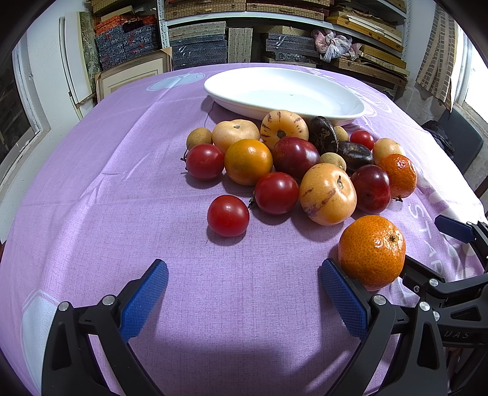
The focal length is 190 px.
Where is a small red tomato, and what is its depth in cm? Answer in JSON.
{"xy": [277, 190], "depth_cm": 12.1}
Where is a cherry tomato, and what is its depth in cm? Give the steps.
Position in the image: (227, 215)
Edge pixels: (207, 216), (249, 216)
Apparent size = 249 − 207 = 42 px
Real size ≈ 2.6 cm
Depth = focal length × real size ÷ apparent size = 190 × 2.6 ÷ 42 = 11.8 cm
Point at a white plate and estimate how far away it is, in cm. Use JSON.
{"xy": [251, 92], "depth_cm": 28.0}
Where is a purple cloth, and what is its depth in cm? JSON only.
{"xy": [244, 319], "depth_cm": 9.6}
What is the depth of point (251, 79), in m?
0.314
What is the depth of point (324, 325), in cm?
9.1
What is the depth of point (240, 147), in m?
0.134
